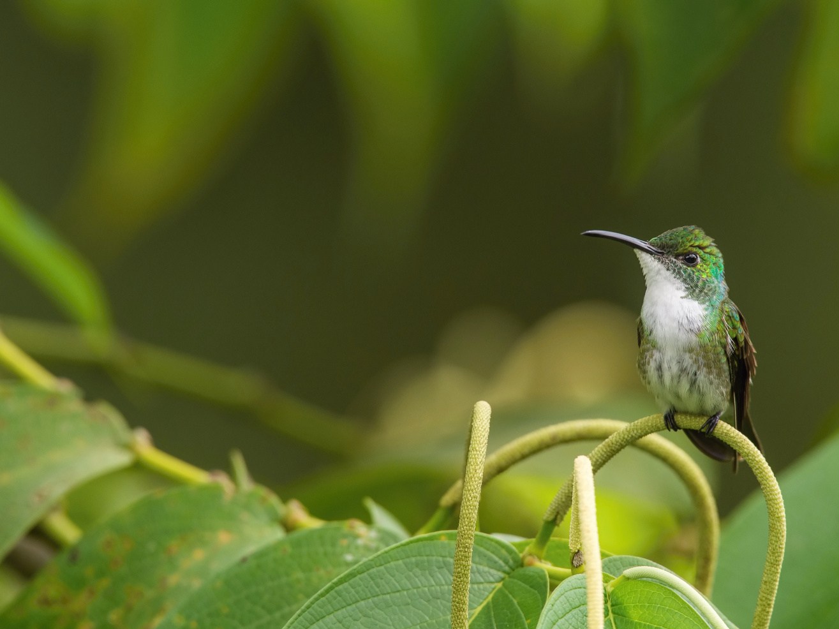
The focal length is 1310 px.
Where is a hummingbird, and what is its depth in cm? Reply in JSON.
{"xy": [693, 335], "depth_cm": 43.2}
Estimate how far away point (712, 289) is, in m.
0.440
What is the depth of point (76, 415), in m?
0.553
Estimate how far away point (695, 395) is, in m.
0.426
